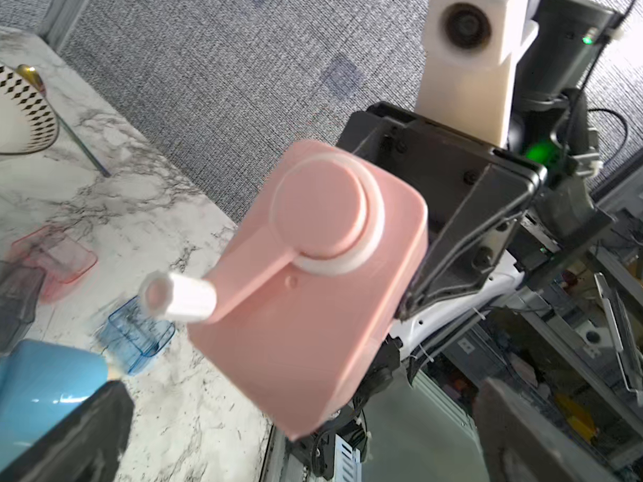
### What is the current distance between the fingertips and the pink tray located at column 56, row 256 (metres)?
0.369m

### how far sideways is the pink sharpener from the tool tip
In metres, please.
0.007m right

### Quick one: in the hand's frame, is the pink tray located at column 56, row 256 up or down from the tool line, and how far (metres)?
0.131m down

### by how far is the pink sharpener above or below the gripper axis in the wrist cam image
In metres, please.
0.022m up

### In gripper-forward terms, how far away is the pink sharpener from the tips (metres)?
0.018m

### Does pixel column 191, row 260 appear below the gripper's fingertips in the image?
no

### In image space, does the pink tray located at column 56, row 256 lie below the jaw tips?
no

